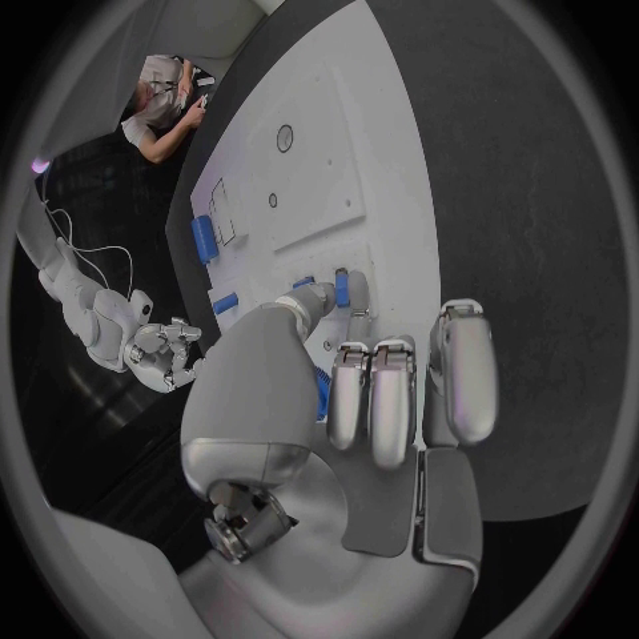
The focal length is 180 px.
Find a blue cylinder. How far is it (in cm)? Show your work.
Pixel: (203, 226)
Opposite edges: (199, 217), (210, 259)
Size in the image = sqrt((210 - 199)**2 + (259 - 217)**2) = 43 px
Real size ~ 6.0 cm
Distance = focal length * real size / size in the image = 180 * 6.0 / 43 = 25.1 cm
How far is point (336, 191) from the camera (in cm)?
12.8
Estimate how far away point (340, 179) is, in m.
0.123
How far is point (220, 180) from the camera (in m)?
0.185
